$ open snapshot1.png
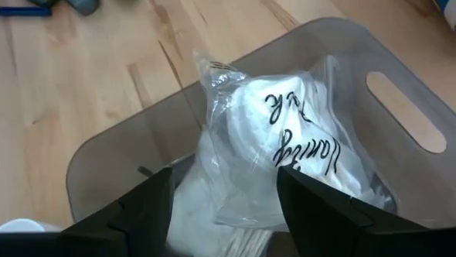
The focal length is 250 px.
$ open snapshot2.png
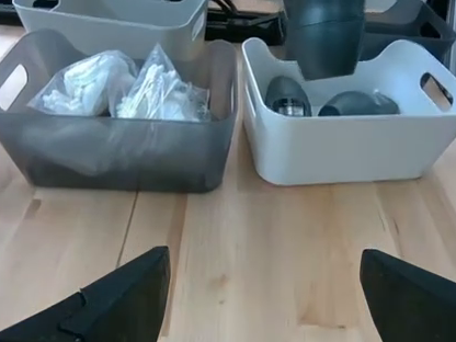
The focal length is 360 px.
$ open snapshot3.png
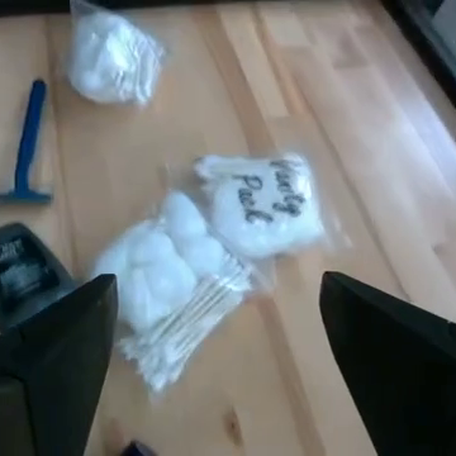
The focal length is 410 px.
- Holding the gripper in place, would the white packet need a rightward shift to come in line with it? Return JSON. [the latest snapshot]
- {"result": true}
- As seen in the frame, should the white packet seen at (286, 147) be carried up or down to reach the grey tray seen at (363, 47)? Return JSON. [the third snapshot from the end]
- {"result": "up"}
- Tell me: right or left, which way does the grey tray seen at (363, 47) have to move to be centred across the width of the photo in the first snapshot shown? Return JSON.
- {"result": "left"}
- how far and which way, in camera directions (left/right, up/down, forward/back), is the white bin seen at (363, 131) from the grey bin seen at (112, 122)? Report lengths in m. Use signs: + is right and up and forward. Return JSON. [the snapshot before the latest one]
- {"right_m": 0.193, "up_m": -0.002, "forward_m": 0.027}
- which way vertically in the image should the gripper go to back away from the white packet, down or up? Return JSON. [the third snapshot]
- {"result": "down"}
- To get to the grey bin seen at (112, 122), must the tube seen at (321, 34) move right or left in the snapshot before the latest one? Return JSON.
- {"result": "left"}
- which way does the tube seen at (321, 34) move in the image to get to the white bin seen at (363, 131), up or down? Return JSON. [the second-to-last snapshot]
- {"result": "down"}
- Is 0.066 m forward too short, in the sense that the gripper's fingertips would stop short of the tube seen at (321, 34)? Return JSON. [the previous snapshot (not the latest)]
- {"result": true}
